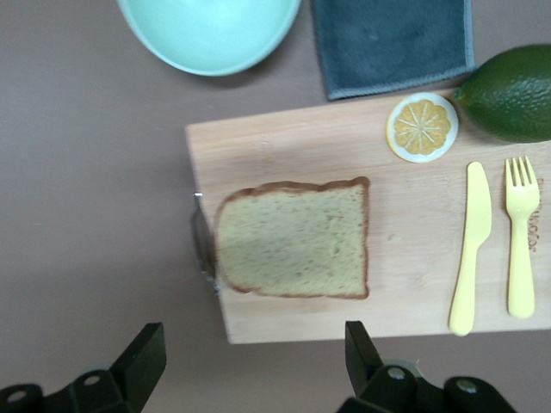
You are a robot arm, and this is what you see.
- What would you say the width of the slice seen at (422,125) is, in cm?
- roughly 5.8 cm
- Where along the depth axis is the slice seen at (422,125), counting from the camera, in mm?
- roughly 279 mm
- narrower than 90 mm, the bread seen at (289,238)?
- no
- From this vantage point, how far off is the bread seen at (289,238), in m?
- roughly 0.311 m
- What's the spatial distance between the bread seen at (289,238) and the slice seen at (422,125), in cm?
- roughly 15.1 cm
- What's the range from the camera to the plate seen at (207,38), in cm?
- roughly 27.8 cm
